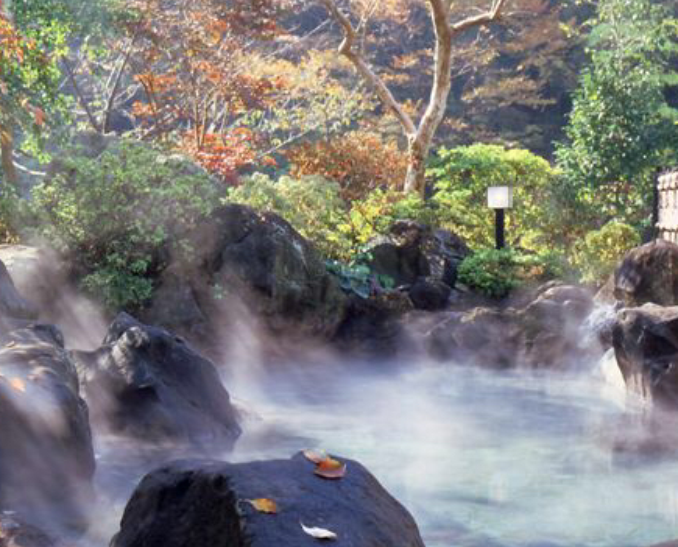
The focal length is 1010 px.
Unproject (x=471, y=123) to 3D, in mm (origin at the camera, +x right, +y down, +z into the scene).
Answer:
(3521, -3976, 26469)

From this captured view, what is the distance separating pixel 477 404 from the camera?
35.8ft

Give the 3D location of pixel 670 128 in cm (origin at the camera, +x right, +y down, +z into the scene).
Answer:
(639, -279, 1903)

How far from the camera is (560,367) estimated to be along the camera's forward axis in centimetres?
1307

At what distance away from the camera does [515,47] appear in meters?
24.9

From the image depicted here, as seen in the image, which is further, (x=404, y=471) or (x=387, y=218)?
(x=387, y=218)

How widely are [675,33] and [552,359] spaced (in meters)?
14.1

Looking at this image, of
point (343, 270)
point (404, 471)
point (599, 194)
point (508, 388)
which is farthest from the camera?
point (599, 194)

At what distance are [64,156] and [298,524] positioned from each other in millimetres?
9698

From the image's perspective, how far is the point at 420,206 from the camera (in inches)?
726

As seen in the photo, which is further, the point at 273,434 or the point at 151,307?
the point at 151,307

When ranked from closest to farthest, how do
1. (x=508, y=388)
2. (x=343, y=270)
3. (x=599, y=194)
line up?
(x=508, y=388), (x=343, y=270), (x=599, y=194)

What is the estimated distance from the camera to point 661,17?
2346 cm

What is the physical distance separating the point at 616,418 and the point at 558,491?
116 inches

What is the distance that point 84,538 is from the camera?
18.8 ft

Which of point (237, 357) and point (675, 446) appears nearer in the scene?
point (675, 446)

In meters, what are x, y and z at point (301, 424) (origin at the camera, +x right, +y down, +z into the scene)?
(-0.35, 1.44, 9.67)

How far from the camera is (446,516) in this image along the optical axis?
6.48 metres

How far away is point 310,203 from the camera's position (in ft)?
53.0

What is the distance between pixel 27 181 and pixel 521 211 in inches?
392

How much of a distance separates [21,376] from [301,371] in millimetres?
6535

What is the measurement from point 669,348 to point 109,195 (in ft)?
22.2

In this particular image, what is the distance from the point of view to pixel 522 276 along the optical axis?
16.8 meters
